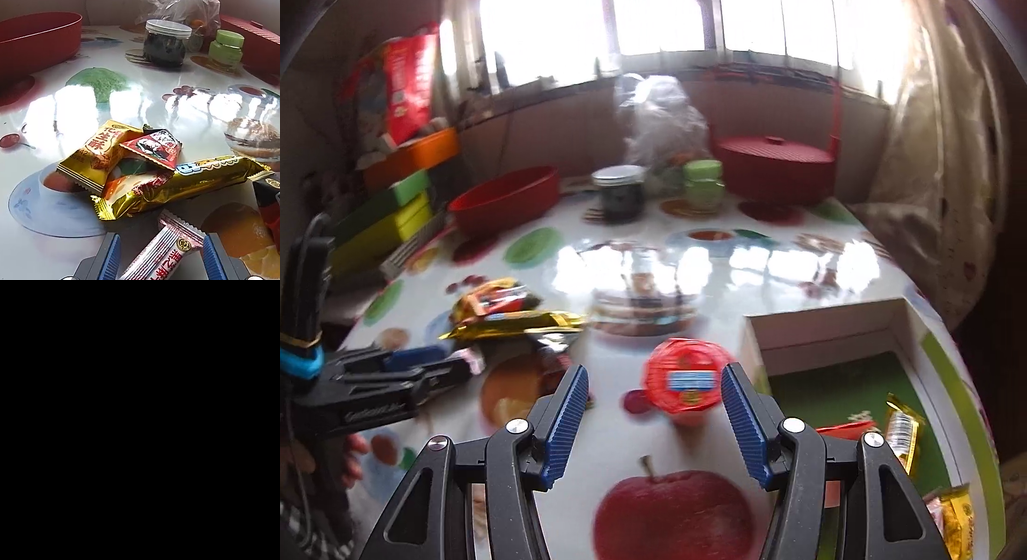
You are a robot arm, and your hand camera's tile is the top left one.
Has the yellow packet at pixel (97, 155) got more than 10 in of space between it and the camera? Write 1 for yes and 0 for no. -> 0
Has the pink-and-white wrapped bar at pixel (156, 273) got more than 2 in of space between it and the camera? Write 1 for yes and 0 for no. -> 1
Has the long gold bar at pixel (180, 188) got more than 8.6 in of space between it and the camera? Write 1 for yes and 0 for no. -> 0
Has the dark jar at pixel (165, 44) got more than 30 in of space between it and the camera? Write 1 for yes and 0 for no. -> 0
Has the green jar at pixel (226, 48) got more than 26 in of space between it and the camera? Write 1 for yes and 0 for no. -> 0
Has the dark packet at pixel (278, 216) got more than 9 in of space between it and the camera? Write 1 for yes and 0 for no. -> 0
